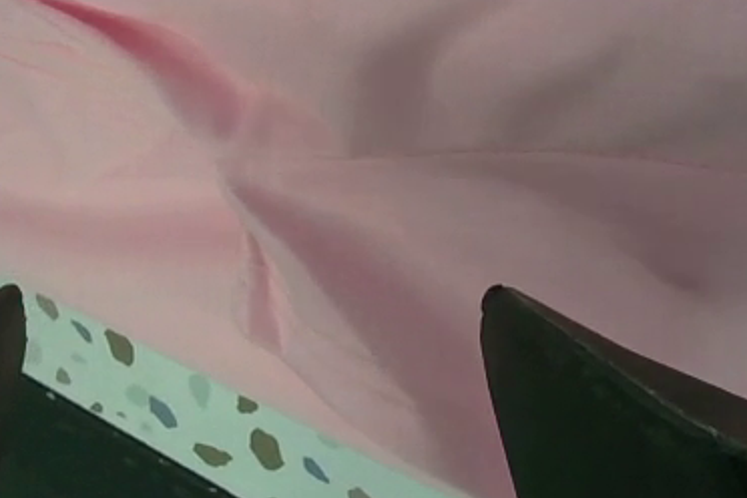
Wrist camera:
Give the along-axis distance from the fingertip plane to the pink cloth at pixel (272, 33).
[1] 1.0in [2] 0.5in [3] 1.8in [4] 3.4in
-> 4
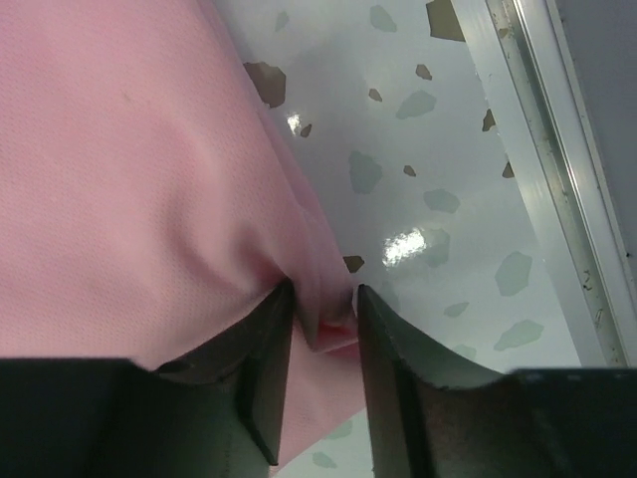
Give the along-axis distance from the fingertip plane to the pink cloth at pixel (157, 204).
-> 0.6in.
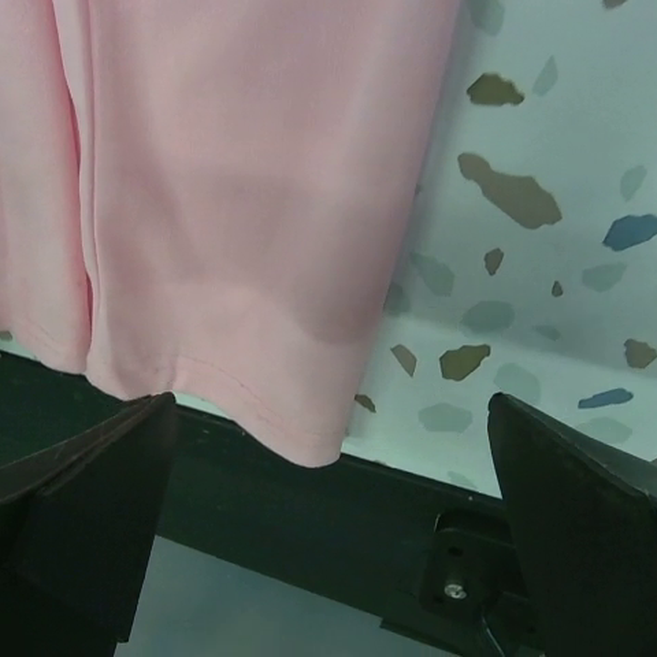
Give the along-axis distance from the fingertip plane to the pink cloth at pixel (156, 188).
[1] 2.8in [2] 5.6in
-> 1
